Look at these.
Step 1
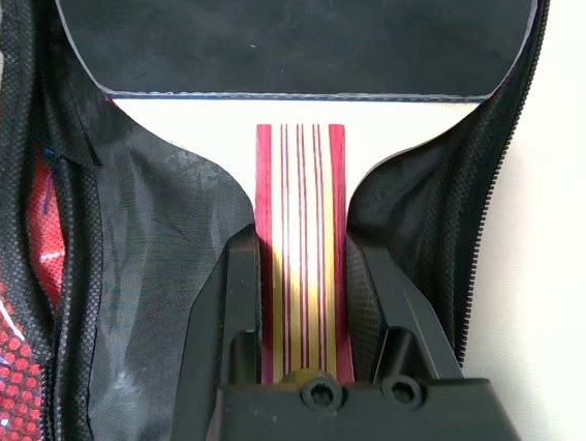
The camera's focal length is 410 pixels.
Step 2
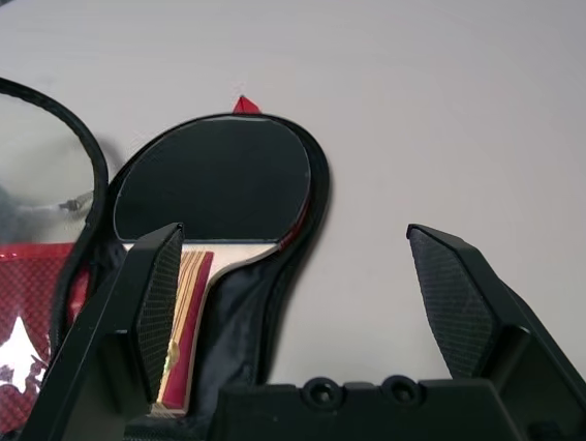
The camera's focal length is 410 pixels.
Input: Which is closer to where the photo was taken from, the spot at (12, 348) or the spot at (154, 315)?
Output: spot at (154, 315)
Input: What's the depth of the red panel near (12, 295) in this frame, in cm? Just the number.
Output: 26.3
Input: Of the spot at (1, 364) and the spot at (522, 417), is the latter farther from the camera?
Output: No
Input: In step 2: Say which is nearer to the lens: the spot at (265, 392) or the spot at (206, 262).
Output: spot at (265, 392)
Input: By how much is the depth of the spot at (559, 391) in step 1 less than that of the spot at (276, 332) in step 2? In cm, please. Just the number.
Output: 10.3
